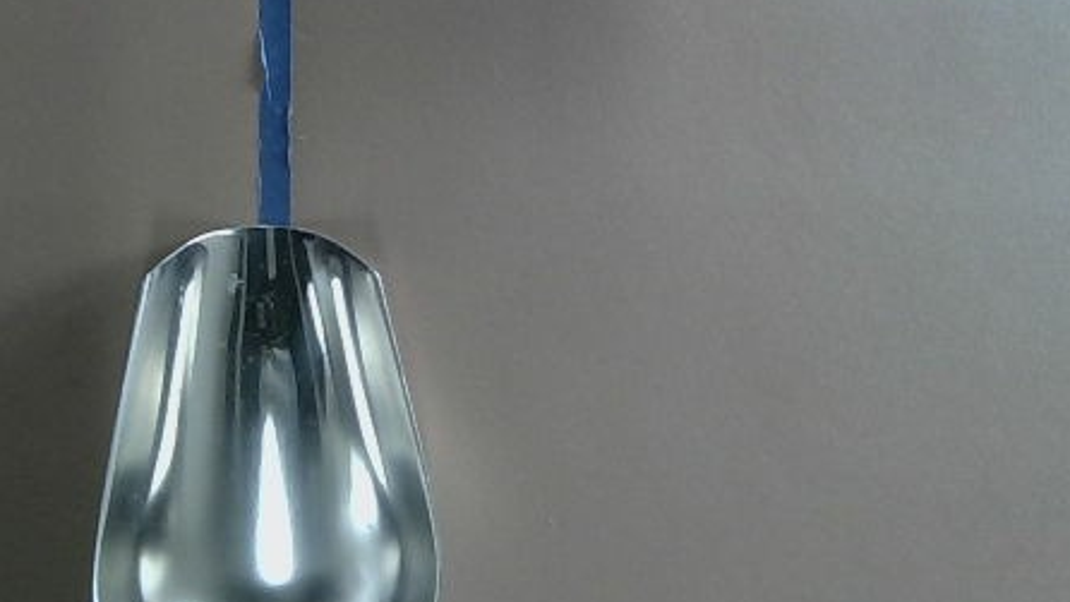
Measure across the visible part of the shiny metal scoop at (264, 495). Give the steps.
Actual size: about 9.4 cm
Edge pixels: (109, 473), (430, 519)
Apparent size = sqrt((430 - 109)^2 + (519 - 473)^2) = 324 px
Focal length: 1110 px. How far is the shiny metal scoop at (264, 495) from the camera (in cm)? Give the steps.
Depth = focal length * actual size / apparent size = 1110 * 9.4 / 324 = 32.2 cm
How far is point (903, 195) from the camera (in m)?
0.356
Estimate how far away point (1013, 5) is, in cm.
35.6
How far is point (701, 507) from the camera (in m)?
0.356
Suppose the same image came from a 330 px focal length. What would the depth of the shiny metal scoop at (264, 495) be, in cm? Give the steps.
Depth = focal length * actual size / apparent size = 330 * 9.4 / 324 = 9.6 cm
